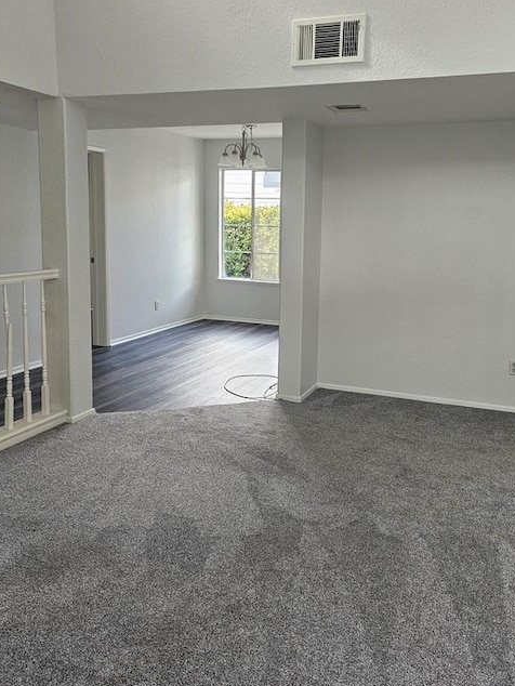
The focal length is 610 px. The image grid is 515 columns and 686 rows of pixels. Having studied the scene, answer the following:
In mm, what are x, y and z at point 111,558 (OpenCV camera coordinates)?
(-581, 861, 2546)

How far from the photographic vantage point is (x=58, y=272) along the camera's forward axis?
13.1ft

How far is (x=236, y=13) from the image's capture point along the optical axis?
318cm

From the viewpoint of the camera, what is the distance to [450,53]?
2.80 m

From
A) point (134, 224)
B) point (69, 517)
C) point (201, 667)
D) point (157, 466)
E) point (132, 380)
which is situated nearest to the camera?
point (201, 667)

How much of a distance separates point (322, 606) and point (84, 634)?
2.66ft

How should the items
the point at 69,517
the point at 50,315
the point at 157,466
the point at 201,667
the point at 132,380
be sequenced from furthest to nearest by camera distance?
the point at 132,380 → the point at 50,315 → the point at 157,466 → the point at 69,517 → the point at 201,667

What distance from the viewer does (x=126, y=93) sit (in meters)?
3.56

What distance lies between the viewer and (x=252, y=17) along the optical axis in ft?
10.4

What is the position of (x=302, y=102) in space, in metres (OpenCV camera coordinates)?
(0.27, -1.47, 3.61)

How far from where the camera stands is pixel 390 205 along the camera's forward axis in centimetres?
449

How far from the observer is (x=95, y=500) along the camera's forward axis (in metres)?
3.06

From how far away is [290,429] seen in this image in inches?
159

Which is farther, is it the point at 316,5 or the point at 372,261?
the point at 372,261

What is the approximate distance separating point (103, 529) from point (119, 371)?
10.2 ft

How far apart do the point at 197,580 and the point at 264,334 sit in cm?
521

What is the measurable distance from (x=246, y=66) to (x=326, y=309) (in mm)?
2133

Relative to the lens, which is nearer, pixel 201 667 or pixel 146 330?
pixel 201 667

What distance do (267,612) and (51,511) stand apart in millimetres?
1257

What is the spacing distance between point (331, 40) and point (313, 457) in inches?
90.0

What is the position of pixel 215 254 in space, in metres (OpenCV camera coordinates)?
(-0.58, -1.24, 8.46)

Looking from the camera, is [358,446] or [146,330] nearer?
[358,446]

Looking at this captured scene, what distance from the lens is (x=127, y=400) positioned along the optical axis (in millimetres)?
4859
